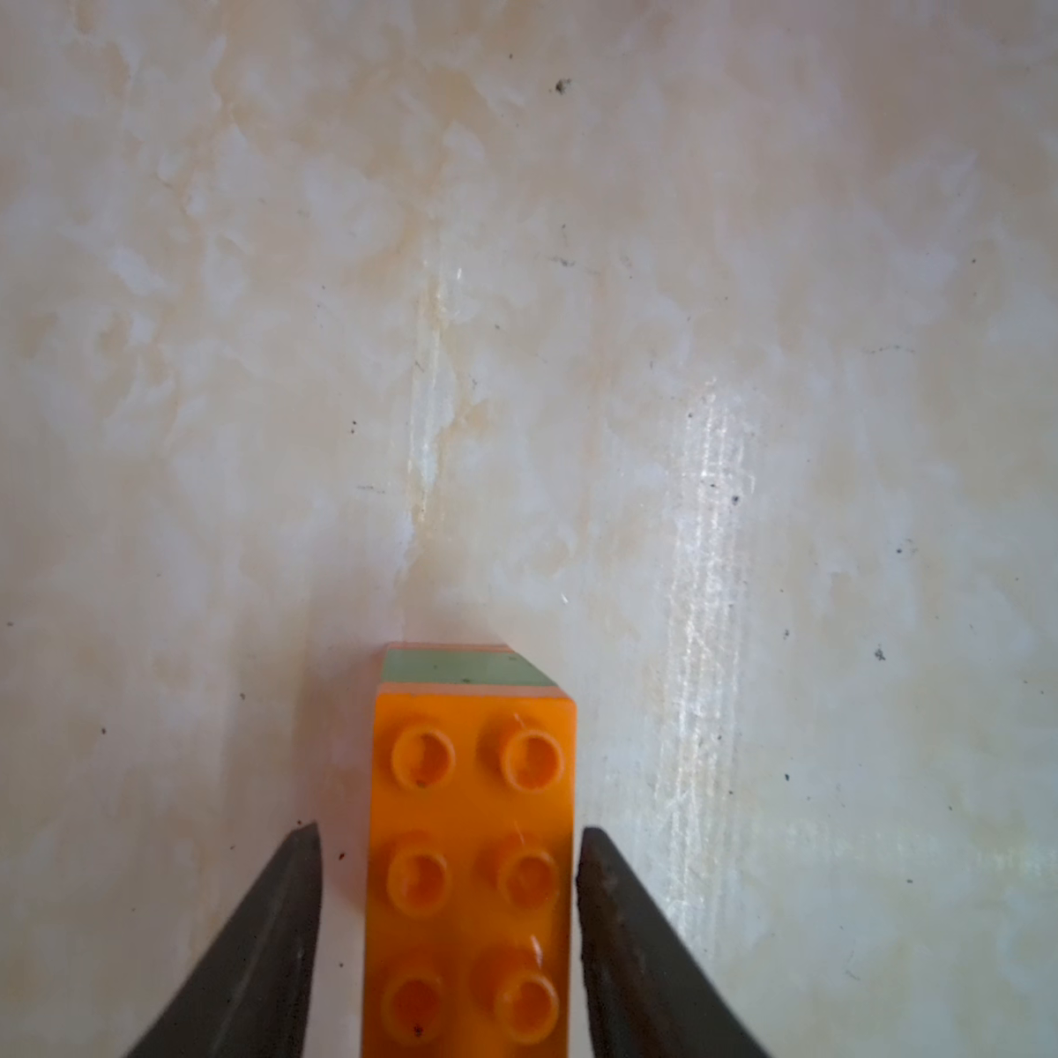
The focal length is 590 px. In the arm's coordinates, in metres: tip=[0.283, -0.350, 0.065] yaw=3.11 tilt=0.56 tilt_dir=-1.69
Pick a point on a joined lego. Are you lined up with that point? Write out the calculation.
Joined lego: pixel (470, 871)
Going straight down, the gripper lands at: (449, 852)
Offset right in the image ≈ 0.002 m
Offset up in the image ≈ 0.001 m
Image right, in the arm's axes = (cos(yaw), sin(yaw)) = (cos(3.11), sin(3.11)) = (-1.000, 0.032)
Image up, in the arm's axes = (-sin(yaw), cos(yaw)) = (-0.032, -1.000)
Move = offset right · image right + offset up · image up = 0.002 · (-1.000, 0.032) + 0.001 · (-0.032, -1.000) = (-0.002, -0.001) m
Target = tip + move = (0.283, -0.350) + (-0.002, -0.001) = (0.281, -0.351) m
Distance to move = √((-0.002)² + (-0.001)²) = 0.002 m
Lined up (within 0.02 m)? 0.002 < 0.02, so yes
